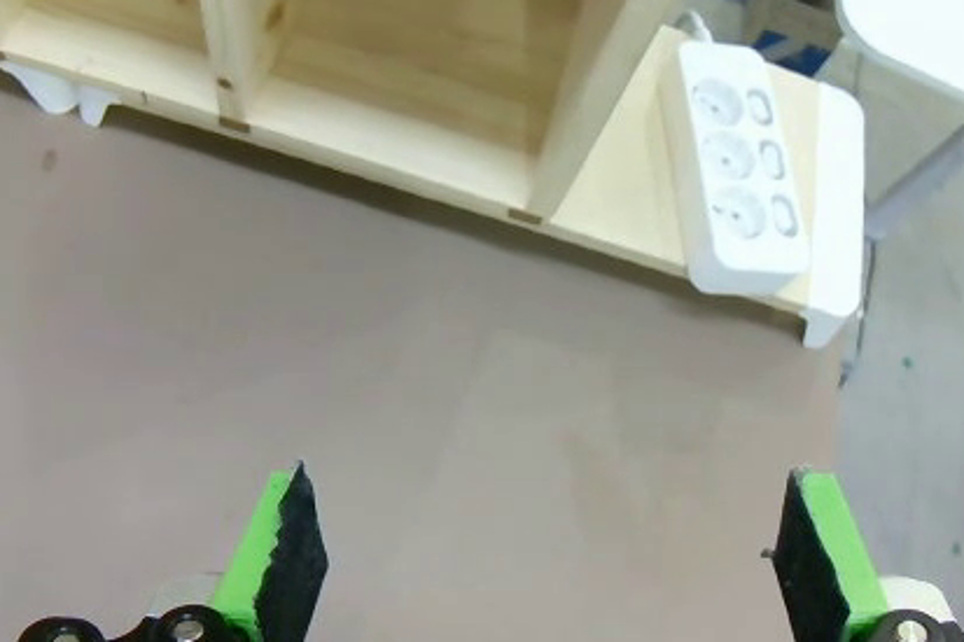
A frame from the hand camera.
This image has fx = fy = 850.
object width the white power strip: 3.1 inches.
